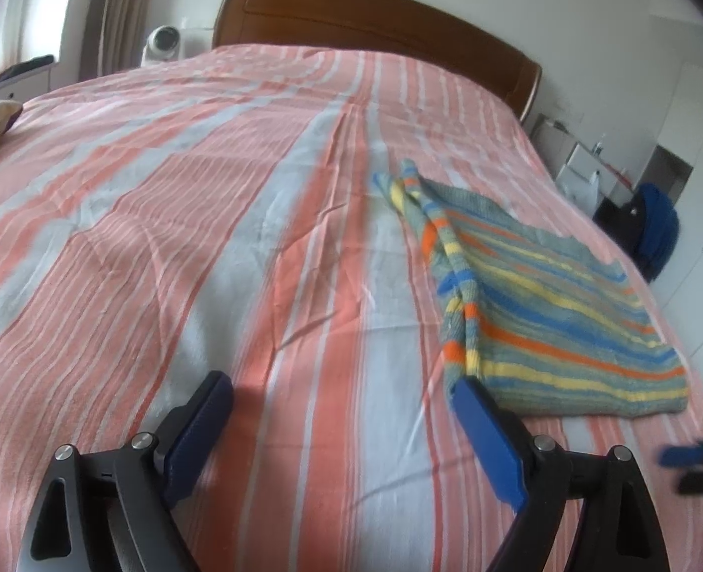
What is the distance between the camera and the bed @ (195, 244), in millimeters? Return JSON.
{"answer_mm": 133}

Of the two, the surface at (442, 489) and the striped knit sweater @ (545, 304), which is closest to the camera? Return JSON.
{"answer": "surface at (442, 489)"}

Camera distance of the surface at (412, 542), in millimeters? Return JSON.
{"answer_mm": 69}

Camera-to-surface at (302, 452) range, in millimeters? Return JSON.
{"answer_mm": 83}

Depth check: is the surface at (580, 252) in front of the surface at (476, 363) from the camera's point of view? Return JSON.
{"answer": false}

